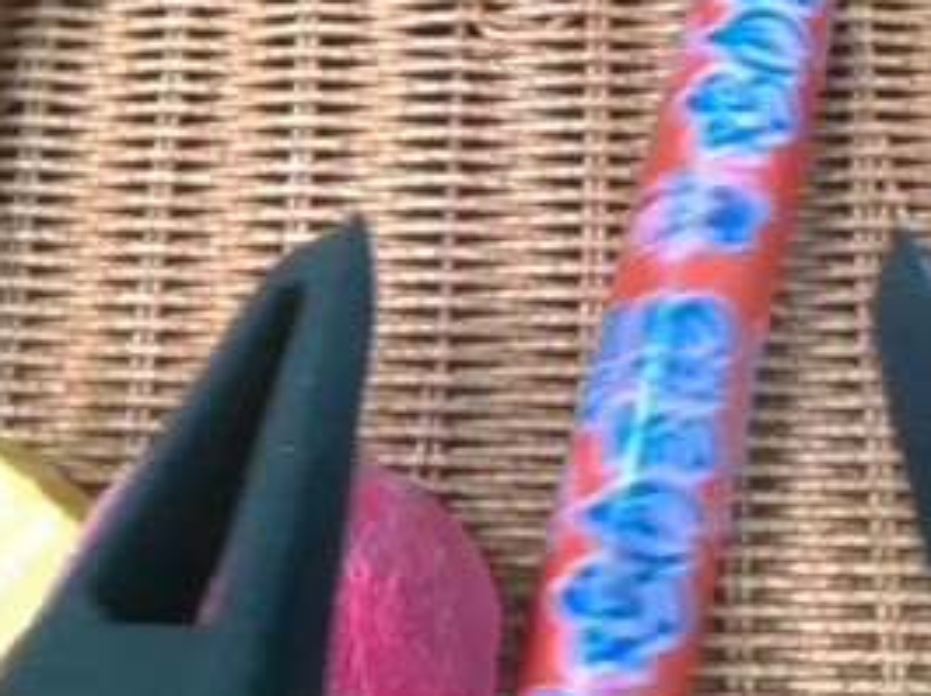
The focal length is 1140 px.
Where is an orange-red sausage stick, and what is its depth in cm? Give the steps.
Pixel: (677, 382)
Opposite edges: (582, 383), (746, 417)
Span in the image = sqrt((746 - 582)**2 + (417 - 383)**2) = 167 px
Actual span ~ 3.0 cm
Depth = focal length * actual span / span in the image = 1140 * 3.0 / 167 = 20.5 cm
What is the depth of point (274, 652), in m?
0.078
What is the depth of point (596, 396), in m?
0.203
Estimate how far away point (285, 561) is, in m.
0.082
